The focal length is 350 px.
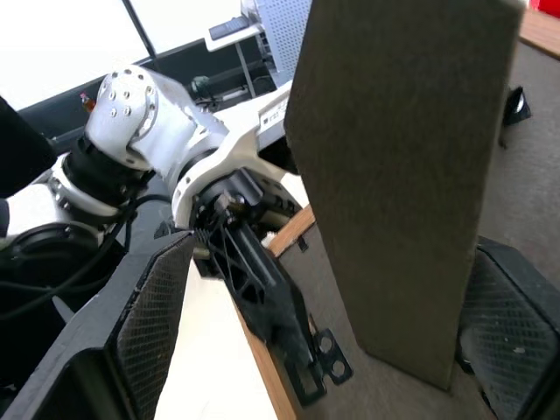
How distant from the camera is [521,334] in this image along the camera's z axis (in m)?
0.067

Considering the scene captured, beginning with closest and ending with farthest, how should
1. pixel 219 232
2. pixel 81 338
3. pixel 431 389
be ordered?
1. pixel 81 338
2. pixel 431 389
3. pixel 219 232

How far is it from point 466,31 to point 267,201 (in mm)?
127

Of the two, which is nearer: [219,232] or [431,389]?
[431,389]

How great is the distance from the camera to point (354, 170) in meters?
0.072

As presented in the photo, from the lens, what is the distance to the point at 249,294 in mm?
148

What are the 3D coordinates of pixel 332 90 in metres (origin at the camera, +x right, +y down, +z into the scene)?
(0.011, -0.023, 0.065)

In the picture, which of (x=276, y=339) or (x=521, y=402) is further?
(x=276, y=339)

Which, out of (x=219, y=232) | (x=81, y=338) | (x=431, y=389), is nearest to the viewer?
(x=81, y=338)

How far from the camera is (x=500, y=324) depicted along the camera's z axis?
0.073 metres

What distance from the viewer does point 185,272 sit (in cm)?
9.7

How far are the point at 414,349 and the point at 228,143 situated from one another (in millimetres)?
129

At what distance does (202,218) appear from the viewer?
0.184 m

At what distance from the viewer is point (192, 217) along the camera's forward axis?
0.626 ft

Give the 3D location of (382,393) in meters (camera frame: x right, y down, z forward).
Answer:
(0.036, 0.062, 0.116)

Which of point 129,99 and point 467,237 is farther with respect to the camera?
point 129,99

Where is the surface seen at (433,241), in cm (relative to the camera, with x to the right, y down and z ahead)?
(3.5, 0.7, 7.5)

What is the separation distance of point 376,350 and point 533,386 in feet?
0.199

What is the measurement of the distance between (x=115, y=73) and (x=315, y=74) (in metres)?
0.213

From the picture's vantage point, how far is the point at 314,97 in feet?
0.224

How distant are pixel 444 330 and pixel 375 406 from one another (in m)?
0.044

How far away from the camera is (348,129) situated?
0.223 feet

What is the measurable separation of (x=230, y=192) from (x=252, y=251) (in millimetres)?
39
